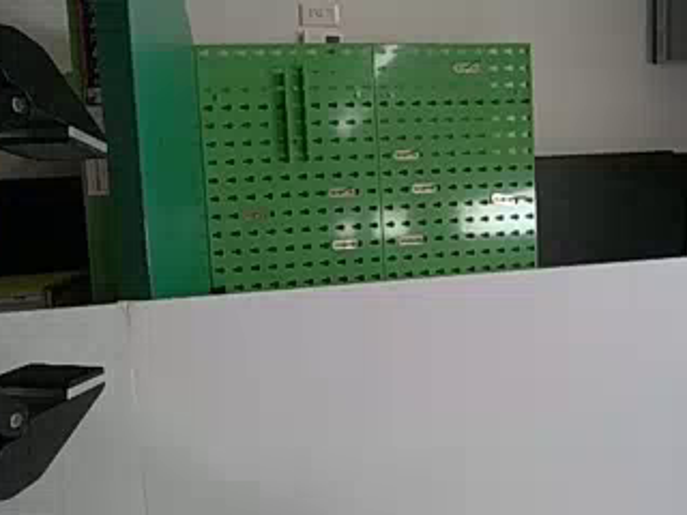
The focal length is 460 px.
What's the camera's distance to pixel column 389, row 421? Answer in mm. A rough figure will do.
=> 468
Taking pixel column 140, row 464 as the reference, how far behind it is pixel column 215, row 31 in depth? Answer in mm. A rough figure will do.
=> 1086
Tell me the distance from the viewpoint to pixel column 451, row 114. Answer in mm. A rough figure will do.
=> 1422
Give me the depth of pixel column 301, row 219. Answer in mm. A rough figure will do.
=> 1333
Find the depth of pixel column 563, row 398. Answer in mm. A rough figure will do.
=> 512
